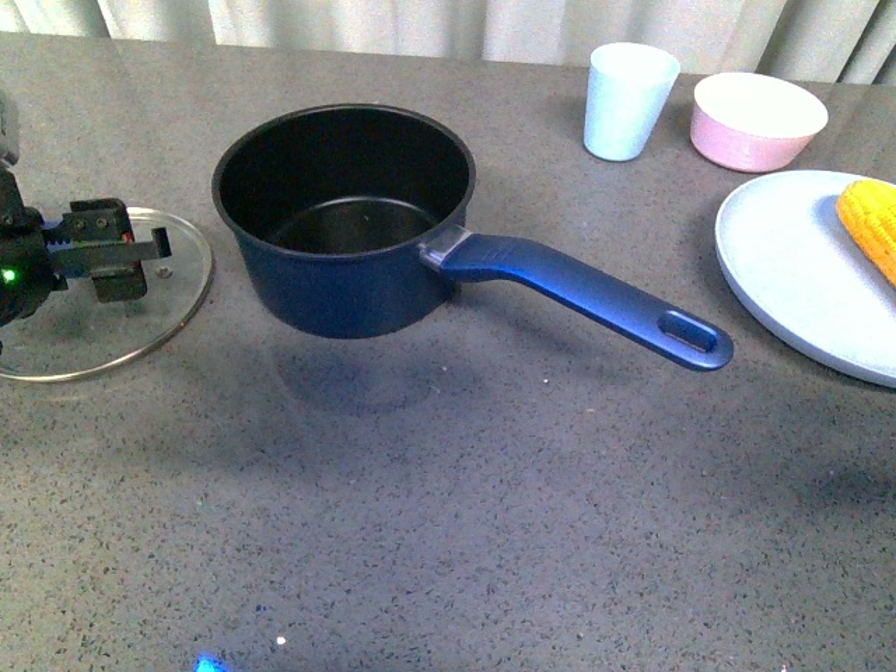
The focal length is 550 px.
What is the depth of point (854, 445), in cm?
34.5
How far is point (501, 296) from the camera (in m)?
0.41
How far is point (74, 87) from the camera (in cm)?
61.7
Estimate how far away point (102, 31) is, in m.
0.69
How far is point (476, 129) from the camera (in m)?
0.57
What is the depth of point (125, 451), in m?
0.33
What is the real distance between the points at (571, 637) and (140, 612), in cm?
21.5
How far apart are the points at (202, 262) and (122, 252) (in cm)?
9.7
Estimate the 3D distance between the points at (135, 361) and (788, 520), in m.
0.42
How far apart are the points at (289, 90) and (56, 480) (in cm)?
47.0
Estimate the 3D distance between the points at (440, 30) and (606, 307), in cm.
58.4
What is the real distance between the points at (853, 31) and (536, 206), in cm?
46.9
